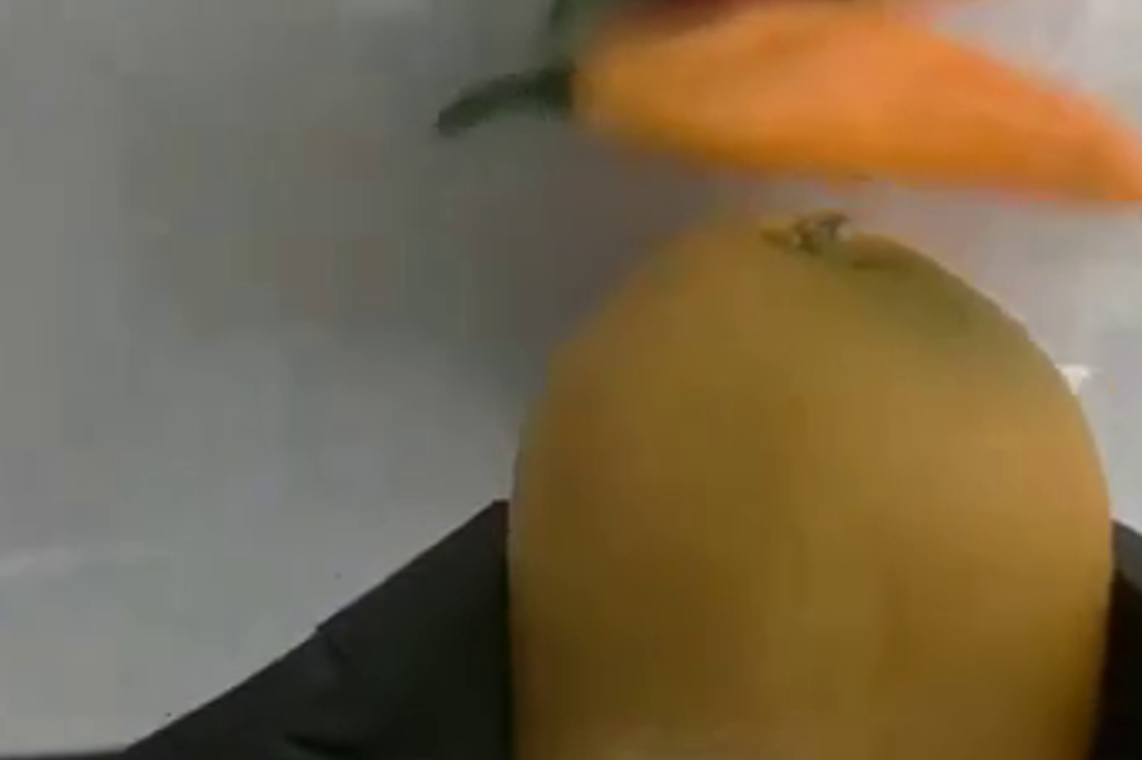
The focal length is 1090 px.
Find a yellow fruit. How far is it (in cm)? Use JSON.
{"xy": [815, 500], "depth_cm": 7.6}
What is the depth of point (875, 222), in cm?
11.3
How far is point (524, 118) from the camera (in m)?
0.105
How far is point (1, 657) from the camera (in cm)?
12.5
